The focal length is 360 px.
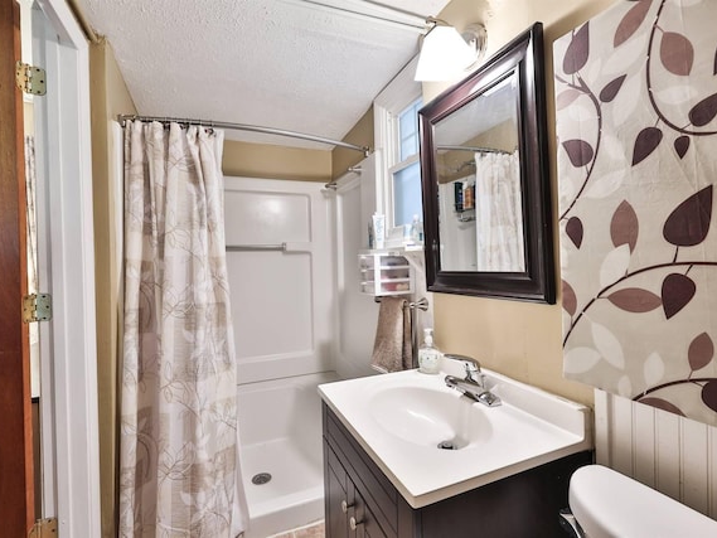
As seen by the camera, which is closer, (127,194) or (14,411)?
(14,411)

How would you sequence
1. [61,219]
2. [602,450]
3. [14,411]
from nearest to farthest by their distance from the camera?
1. [602,450]
2. [14,411]
3. [61,219]

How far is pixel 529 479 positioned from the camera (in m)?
0.78

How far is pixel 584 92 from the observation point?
76 centimetres

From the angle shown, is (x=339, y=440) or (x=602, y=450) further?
(x=339, y=440)

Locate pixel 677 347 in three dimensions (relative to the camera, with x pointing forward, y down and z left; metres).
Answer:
(0.61, 0.14, -0.56)

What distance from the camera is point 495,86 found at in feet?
3.47

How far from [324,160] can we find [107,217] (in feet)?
5.48

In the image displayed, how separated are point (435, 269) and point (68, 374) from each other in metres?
1.34

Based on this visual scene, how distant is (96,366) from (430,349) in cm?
125

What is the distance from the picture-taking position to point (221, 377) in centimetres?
166

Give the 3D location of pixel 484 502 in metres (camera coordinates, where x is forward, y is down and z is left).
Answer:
(0.74, 0.49, -0.27)

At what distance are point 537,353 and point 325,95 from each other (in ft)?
5.24

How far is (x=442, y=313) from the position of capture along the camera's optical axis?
1.39 m

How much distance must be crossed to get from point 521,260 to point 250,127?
139 centimetres

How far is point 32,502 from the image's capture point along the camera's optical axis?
3.34ft

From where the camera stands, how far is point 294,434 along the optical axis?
8.22ft

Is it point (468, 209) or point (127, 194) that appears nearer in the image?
point (468, 209)

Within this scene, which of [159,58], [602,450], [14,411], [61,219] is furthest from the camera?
[159,58]

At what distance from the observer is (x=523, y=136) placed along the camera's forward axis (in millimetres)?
959

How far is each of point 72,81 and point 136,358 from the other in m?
1.04

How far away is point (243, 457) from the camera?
234 cm

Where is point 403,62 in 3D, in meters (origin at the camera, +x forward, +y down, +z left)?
(1.58, -0.92, -0.20)
